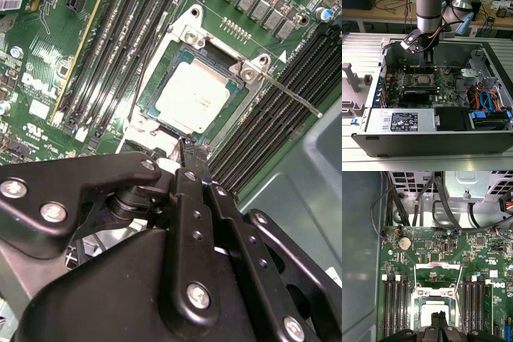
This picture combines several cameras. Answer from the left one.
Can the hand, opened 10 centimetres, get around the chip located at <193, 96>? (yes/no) Yes
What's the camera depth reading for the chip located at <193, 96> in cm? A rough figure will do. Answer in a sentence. Its depth is about 20 centimetres.
